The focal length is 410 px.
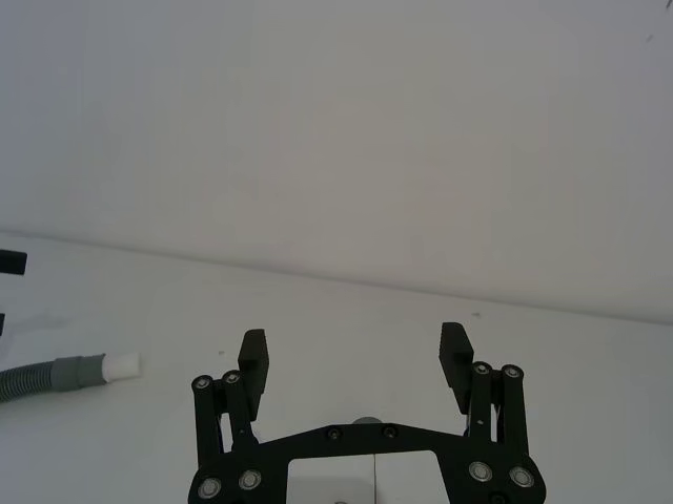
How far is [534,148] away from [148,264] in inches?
18.68

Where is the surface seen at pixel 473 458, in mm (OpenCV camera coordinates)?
(35, 53, 105)

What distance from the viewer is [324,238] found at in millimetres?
510

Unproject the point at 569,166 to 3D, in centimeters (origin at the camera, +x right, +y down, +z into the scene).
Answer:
(22.6, -8.4, 40.1)

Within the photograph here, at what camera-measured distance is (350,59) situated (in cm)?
39.5

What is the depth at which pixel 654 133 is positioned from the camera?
37.1cm

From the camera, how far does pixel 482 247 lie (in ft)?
1.523

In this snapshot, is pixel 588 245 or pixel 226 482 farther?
pixel 588 245

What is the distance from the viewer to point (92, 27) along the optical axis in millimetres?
435

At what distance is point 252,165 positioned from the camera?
47.9 centimetres

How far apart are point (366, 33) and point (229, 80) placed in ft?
0.497

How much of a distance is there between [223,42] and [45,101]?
25.1 centimetres

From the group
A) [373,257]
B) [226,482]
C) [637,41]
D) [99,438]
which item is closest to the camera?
[226,482]

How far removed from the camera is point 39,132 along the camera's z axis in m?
0.517

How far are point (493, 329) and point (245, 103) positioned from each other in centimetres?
35.3

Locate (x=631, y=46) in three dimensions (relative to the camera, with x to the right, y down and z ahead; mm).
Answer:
(248, -174, 346)

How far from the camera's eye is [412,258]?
495mm

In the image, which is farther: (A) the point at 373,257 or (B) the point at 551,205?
(A) the point at 373,257

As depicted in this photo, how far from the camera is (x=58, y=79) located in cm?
47.5

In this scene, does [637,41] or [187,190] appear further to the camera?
[187,190]

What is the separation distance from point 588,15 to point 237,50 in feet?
1.050

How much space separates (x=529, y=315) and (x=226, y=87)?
40.8 centimetres

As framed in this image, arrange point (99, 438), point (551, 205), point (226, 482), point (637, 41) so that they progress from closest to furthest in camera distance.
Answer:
1. point (226, 482)
2. point (99, 438)
3. point (637, 41)
4. point (551, 205)
